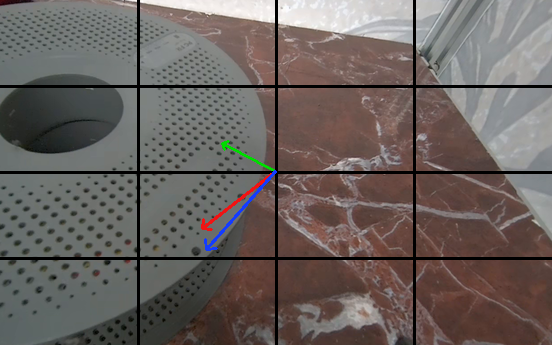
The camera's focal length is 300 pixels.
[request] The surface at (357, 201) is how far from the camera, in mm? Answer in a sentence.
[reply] The camera's distance to the surface at (357, 201) comes out to 236 millimeters.
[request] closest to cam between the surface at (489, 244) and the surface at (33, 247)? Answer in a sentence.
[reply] In this photo, of the surface at (489, 244) and the surface at (33, 247), the one closer to the camera is the surface at (33, 247).
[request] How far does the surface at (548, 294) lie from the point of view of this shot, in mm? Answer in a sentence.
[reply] The z-distance from the camera to the surface at (548, 294) is 229 millimeters.
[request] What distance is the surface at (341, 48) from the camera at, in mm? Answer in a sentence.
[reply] From the lens, the surface at (341, 48) is about 384 millimeters away.
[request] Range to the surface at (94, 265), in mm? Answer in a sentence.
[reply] The estimated depth of the surface at (94, 265) from the camera is 98 millimeters.
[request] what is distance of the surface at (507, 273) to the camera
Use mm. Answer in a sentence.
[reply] The scene depth at the surface at (507, 273) is 231 millimeters.
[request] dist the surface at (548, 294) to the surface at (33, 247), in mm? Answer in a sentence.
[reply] The distance of the surface at (548, 294) from the surface at (33, 247) is about 304 millimeters.
